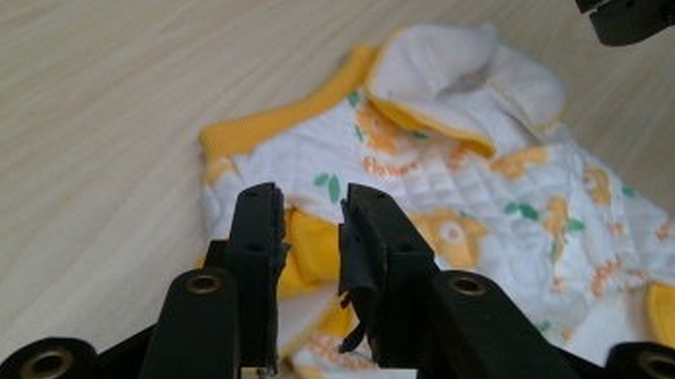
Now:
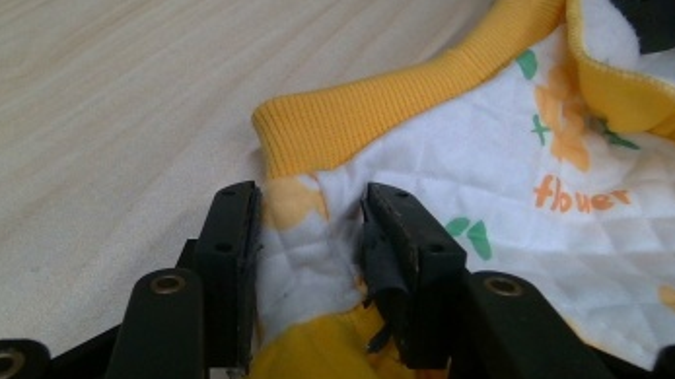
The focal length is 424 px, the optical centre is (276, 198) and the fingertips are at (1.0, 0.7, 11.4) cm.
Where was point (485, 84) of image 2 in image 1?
[328, 111]
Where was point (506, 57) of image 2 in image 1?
[342, 95]
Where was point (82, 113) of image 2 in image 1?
[98, 139]
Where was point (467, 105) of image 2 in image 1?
[318, 122]
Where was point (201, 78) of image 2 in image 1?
[170, 117]
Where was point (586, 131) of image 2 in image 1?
[397, 132]
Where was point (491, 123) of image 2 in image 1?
[331, 131]
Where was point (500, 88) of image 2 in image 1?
[336, 112]
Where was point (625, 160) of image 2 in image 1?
[419, 146]
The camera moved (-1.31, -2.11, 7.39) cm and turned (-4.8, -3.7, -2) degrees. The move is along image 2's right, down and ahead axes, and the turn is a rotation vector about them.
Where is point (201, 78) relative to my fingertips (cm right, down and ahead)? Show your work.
Match in image 1: (170, 117)
Lens distortion: small
Corrected for the turn = (170, 117) rotated by (4.8, 3.7, 2) degrees = (200, 78)
Disparity in x = 200 - 201 = -1 px, too small to triangulate
Depth ≈ 13.3 cm
Right of the camera = (x - centre x) · depth / focal length = (201 - 276) · 13.3 / 424 = -2.4 cm
Down from the camera = (y - centre y) · depth / focal length = (78 - 198) · 13.3 / 424 = -3.8 cm
Offset = (right, down, depth) - fingertips = (-2.4, -3.8, 13.3) - (1.0, 0.7, 11.4) = (-3.4, -4.5, 1.9) cm
Between the fingers? no
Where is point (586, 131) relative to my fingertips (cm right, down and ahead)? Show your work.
Match in image 1: (397, 132)
Lens distortion: small
Corrected for the turn = (397, 132) rotated by (4.8, 3.7, 2) degrees = (432, 98)
Disparity in x = 432 - 586 = -154 px
Pixels from centre = 432 - 276 = 156 px
Depth = (focal length · move right - pixels from centre · move ahead) / disparity = (424 · (-1.31) - 156 · 7.39) / (-154) = (-555.44 - 1152.84) / (-154) = -1708.28 / (-154) = 11.1 cm
Right of the camera = (x - centre x) · depth / focal length = (586 - 276) · 11.1 / 424 = 8.1 cm
Down from the camera = (y - centre y) · depth / focal length = (131 - 198) · 11.1 / 424 = -1.8 cm
Offset = (right, down, depth) - fingertips = (8.1, -1.8, 11.1) - (1.0, 0.7, 11.4) = (7.1, -2.5, -0.3) cm
Between the fingers? no
